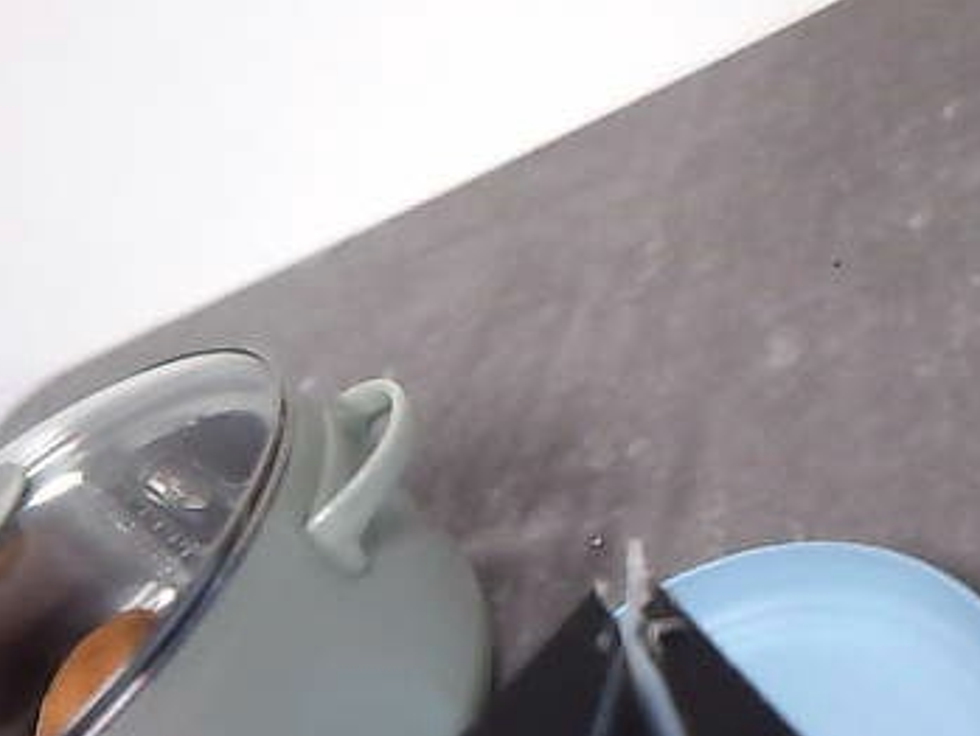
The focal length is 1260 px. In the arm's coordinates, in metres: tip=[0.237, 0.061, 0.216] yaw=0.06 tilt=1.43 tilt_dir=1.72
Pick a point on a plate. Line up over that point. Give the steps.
Plate: at (866, 644)
Where the gripper would land: below the image
Gap right in the image ≈ -0.023 m
Gap up in the image ≈ 0.191 m
Image right, in the arm's axes = (cos(yaw), sin(yaw)) = (cos(0.06), sin(0.06)) = (0.998, 0.060)
Image up, in the arm's axes = (-sin(yaw), cos(yaw)) = (-0.060, 0.998)
Move = gap right × image right + gap up × image up = -0.023 × (0.998, 0.060) + 0.191 × (-0.060, 0.998) = (-0.034, 0.189) m
Target = tip + move = (0.237, 0.061) + (-0.034, 0.189) = (0.203, 0.250) m
Length of the move = √((-0.034)² + 0.189²) = 0.192 m
Lined up before the move (within 0.02 m)? 0.192 ≥ 0.02, so no
